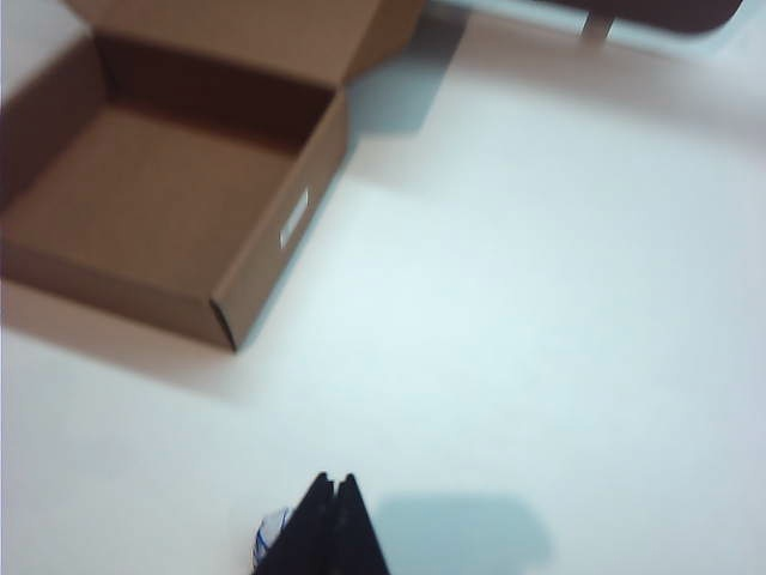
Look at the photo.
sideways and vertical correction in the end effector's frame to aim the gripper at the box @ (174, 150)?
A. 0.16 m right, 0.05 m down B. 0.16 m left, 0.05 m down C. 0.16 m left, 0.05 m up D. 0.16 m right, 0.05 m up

B

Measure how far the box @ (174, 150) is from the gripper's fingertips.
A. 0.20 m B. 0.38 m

B

